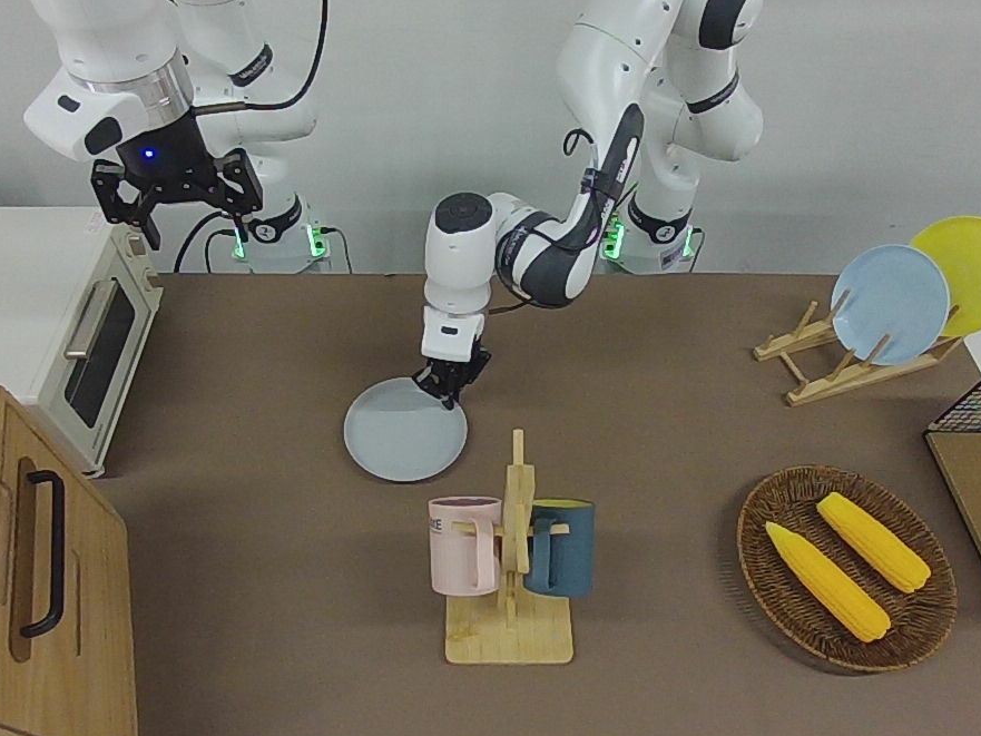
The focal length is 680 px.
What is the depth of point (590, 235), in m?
0.839
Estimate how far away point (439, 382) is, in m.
1.037
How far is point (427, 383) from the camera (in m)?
0.985
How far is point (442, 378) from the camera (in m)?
0.999
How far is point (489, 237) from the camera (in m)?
0.814
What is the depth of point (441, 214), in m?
0.810
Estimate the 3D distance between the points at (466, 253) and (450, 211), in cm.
5.3
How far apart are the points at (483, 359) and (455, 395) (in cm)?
7.4
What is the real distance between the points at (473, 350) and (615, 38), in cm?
42.1
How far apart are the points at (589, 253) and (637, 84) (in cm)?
20.5
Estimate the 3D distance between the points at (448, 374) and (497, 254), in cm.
20.4
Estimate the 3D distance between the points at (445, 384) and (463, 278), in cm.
22.2
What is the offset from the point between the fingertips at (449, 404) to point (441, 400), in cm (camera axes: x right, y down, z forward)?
-1.1, -0.7, -1.9
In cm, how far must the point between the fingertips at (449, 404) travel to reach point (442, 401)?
2.6
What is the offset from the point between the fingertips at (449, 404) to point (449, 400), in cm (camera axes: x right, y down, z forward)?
0.1, -0.7, -2.7
